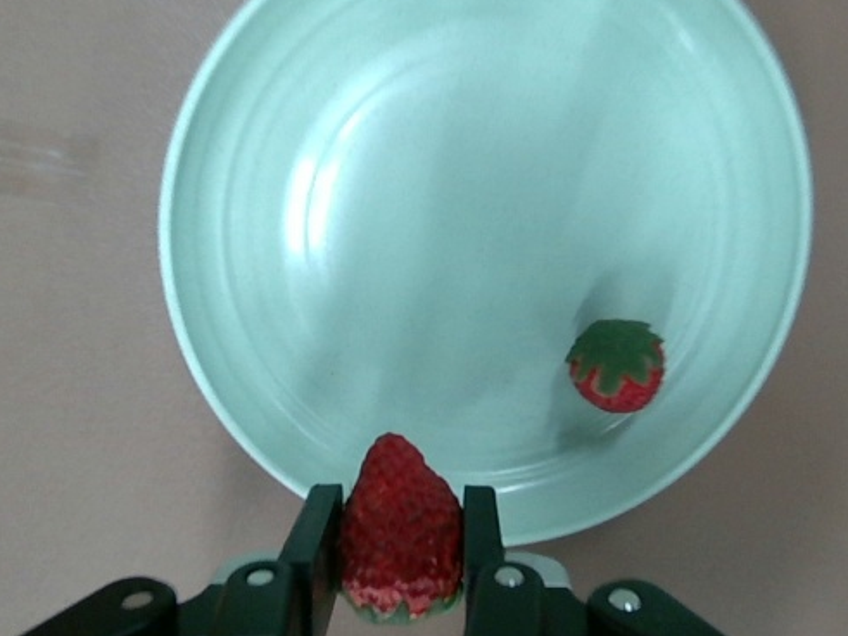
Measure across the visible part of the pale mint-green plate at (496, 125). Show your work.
Physical size ≈ 19.6 cm
Edge pixels: (174, 134), (802, 280)
Size in pixels = √((802 − 174)² + (280 − 134)²) = 645 px
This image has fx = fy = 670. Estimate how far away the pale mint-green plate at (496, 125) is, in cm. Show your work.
Distance from the camera = focal length × physical size ÷ size in pixels = 670 × 19.6 ÷ 645 = 20.4 cm
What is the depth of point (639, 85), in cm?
21.3
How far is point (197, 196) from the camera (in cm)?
19.5
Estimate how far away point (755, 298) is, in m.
0.222
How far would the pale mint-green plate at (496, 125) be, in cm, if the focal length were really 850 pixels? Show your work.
Distance from the camera = focal length × physical size ÷ size in pixels = 850 × 19.6 ÷ 645 = 25.8 cm
